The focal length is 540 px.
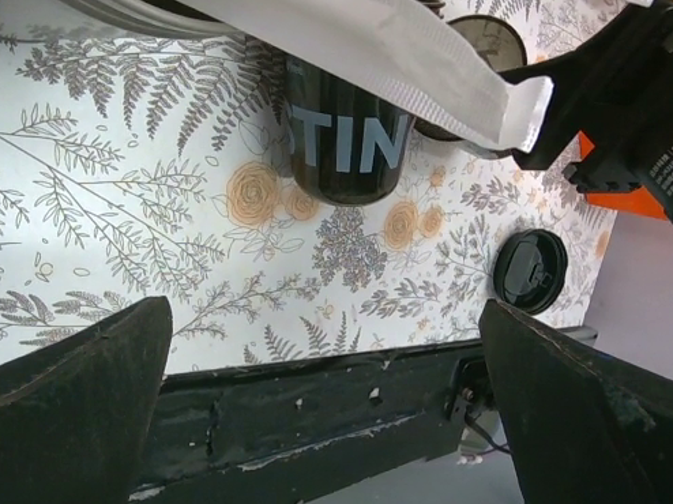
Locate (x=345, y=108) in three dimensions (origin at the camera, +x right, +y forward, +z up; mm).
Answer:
(4, 262, 71)

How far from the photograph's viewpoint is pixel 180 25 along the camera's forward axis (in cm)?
10.8

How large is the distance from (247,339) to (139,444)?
0.739ft

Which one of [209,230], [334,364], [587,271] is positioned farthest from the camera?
[587,271]

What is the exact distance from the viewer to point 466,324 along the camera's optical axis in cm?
54.8

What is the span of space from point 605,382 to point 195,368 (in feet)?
0.913

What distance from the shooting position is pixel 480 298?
0.554 m

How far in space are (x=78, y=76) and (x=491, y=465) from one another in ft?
2.187

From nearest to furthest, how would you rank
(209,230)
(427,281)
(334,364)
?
(209,230) → (334,364) → (427,281)

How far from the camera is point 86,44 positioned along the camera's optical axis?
0.776ft

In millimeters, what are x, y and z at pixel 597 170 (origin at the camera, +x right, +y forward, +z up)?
(134, 274, 42)

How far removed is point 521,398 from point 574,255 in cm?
64.0

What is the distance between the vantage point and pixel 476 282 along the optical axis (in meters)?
0.538

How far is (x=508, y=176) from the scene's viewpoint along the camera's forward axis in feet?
1.726

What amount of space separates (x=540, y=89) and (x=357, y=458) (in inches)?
17.21

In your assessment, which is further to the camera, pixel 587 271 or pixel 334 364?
pixel 587 271

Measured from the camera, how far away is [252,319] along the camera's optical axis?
0.349m

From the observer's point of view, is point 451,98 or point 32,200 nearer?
point 451,98

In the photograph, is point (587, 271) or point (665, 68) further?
point (587, 271)

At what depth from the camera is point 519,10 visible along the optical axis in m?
0.461

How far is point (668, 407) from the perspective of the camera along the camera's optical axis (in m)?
0.075

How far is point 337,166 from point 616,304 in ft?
2.271

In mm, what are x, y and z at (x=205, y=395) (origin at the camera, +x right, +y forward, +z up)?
(-84, 343, -92)
